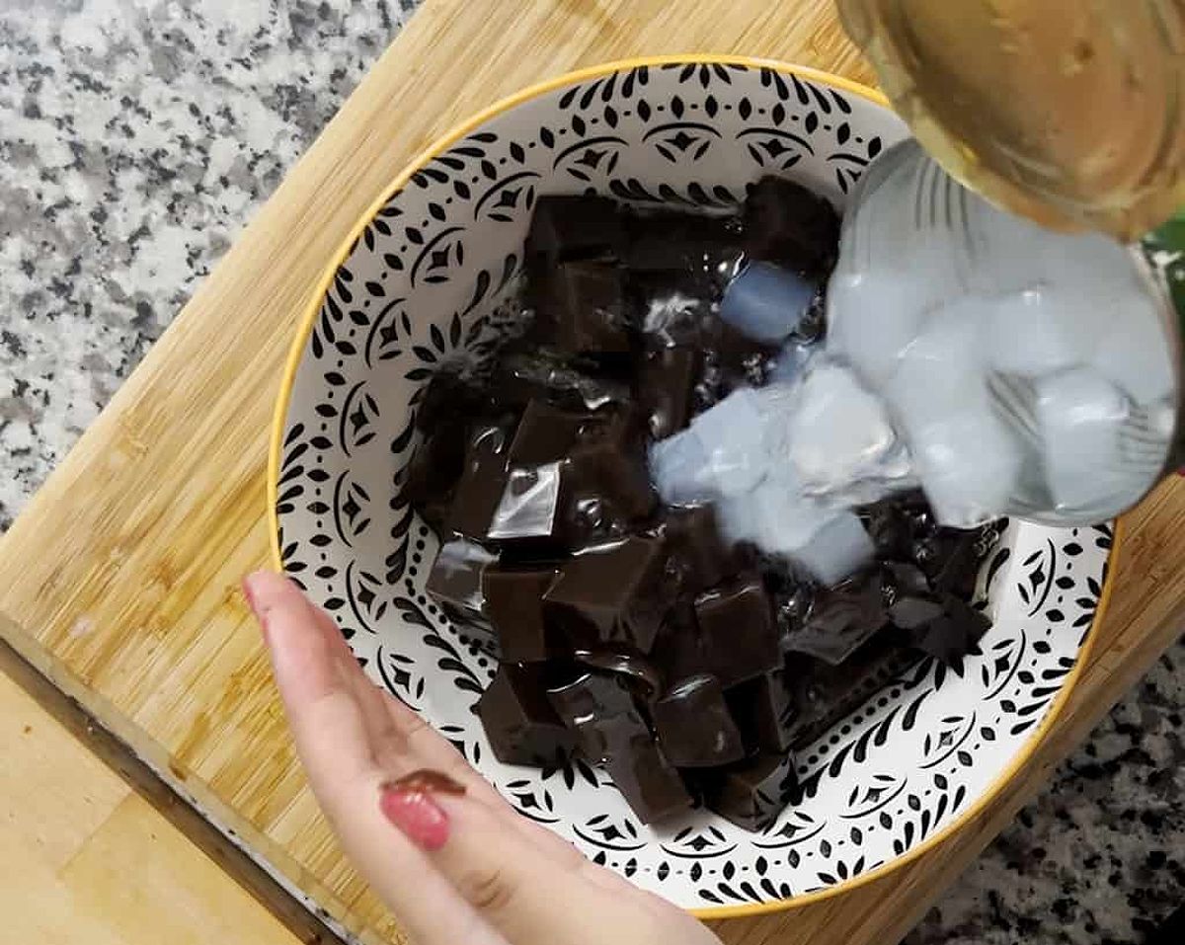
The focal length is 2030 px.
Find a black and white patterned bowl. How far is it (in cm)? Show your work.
Position in the image: (454, 313)
Endpoints: (413, 165), (899, 863)
Apparent span = √((899 - 413)² + (863 - 165)²) = 851 px
Actual span ≈ 17.1 cm
Depth = focal length · actual span / apparent span = 2030 · 17.1 / 851 = 40.8 cm
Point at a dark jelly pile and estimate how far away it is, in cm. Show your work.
Position in the image: (642, 566)
Endpoints: (576, 196), (747, 826)
Apparent span = √((747 - 576)² + (826 - 196)²) = 653 px
Actual span ≈ 13.4 cm
Depth = focal length · actual span / apparent span = 2030 · 13.4 / 653 = 41.7 cm
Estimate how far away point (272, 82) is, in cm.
49.4
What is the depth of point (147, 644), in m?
0.436
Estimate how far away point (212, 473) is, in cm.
43.6
